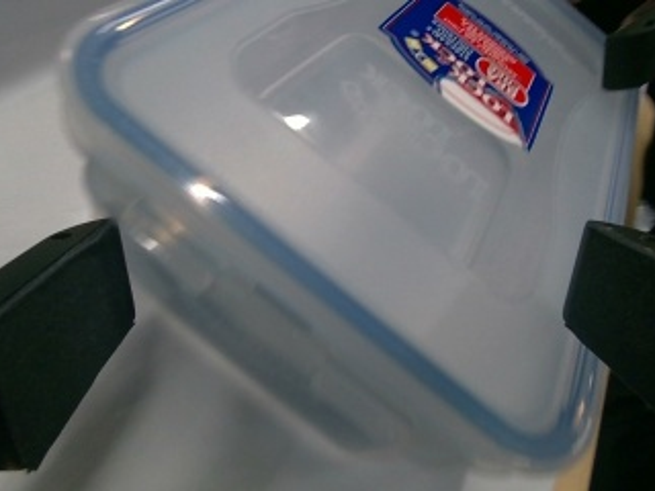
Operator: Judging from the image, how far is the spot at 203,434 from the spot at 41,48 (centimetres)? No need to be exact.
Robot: 14
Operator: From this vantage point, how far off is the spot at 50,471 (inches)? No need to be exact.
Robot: 4
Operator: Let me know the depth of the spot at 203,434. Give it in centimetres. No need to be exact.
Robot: 12
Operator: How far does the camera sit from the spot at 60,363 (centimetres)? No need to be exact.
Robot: 7
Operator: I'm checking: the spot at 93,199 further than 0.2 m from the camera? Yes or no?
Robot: no
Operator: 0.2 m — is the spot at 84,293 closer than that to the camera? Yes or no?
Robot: yes
